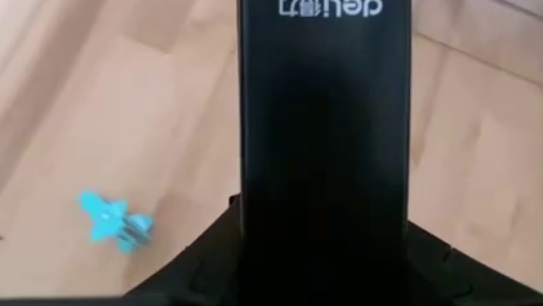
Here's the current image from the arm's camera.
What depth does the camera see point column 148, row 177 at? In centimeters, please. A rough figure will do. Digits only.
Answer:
32
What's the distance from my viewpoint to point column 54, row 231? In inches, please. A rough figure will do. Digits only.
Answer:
12
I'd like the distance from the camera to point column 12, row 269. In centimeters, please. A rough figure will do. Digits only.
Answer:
30
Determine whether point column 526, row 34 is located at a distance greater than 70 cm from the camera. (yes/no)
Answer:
No
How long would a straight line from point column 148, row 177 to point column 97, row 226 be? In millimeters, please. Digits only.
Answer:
58
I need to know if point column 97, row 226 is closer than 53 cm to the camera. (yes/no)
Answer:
Yes
